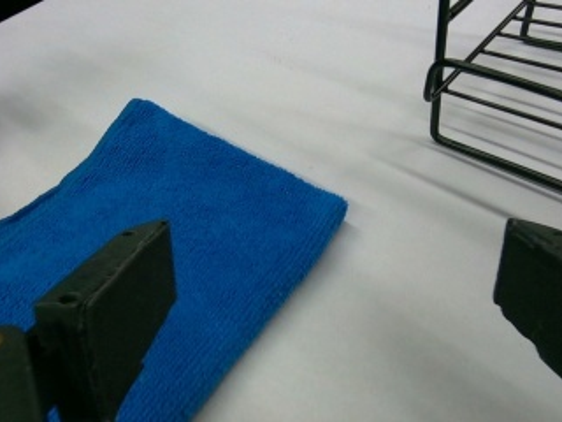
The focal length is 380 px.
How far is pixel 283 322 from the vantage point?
160 mm

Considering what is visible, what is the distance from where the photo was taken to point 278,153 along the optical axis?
0.223 m

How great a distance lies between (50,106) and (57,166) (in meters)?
0.083

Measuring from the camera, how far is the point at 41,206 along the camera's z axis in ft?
0.731

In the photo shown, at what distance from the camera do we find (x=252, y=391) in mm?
146

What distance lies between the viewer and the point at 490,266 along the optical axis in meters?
0.154

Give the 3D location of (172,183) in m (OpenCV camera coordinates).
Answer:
(-0.058, -0.015, 0.210)

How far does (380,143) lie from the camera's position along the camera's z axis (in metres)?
0.211

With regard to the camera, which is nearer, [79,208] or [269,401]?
[269,401]

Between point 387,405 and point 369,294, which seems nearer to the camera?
point 387,405

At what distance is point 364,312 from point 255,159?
9.5cm

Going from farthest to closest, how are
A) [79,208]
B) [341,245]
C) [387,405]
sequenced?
[79,208] > [341,245] > [387,405]

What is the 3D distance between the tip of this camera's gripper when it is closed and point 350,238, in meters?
0.069

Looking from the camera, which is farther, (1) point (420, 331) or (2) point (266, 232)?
(2) point (266, 232)

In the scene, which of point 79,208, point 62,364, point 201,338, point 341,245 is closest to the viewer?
point 62,364

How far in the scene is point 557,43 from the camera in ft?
0.733

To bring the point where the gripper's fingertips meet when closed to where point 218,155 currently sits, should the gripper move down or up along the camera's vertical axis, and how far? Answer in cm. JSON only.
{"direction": "up", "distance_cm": 3.8}

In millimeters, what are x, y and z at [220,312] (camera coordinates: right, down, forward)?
(-25, 42, 160)

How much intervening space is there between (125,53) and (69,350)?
13.42 inches

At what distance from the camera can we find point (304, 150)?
220mm

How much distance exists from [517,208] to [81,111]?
30.1cm

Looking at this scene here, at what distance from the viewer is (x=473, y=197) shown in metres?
0.176

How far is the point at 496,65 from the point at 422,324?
17.6 centimetres

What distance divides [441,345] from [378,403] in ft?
0.105

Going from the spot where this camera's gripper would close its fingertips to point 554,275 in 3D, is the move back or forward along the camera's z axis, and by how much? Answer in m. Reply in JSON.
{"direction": "back", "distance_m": 0.039}

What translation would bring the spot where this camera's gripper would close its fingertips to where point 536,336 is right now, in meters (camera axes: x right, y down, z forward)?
(0.042, 0.019, -0.031)

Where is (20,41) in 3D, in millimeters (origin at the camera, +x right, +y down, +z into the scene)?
(-274, -178, 412)
